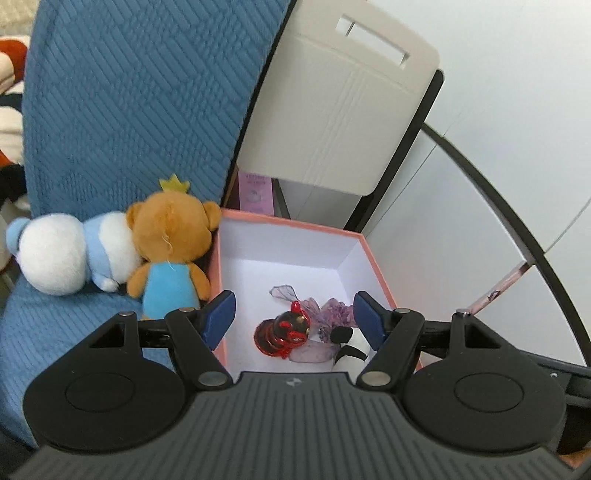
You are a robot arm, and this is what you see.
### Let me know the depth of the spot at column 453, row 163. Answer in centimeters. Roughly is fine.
50 centimeters

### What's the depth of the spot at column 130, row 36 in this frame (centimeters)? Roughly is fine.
22 centimeters

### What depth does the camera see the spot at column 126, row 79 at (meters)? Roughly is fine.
0.25 meters

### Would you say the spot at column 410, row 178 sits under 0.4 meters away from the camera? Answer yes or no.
no

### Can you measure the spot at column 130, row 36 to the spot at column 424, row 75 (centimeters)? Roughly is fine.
47 centimeters

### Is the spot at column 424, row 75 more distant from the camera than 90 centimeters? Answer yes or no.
no

